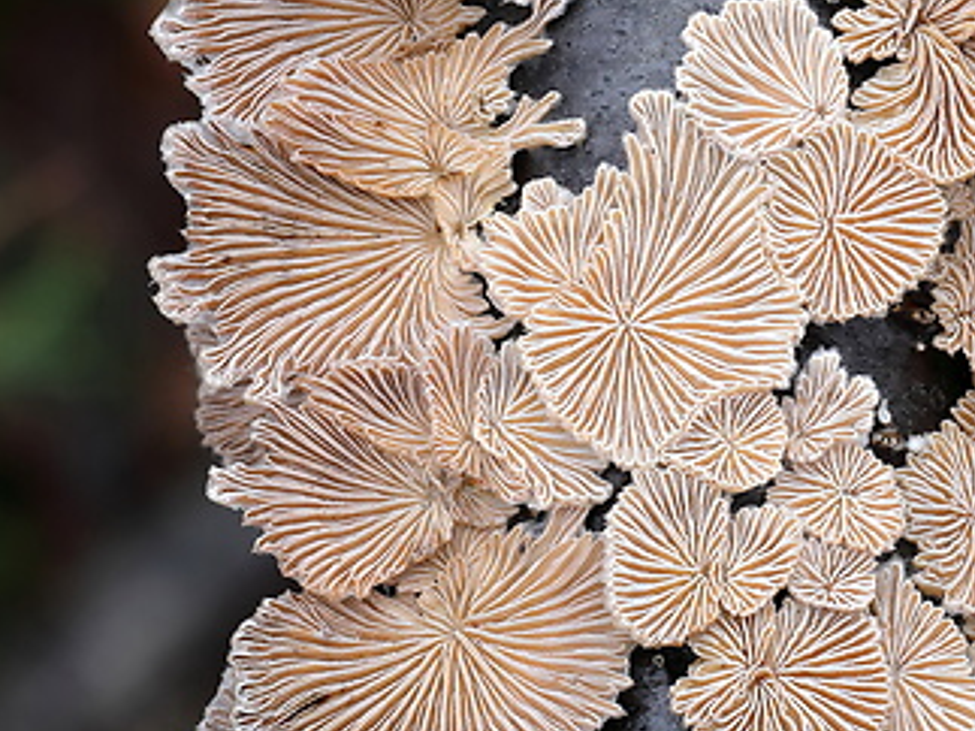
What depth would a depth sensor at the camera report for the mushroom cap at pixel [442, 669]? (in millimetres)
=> 291
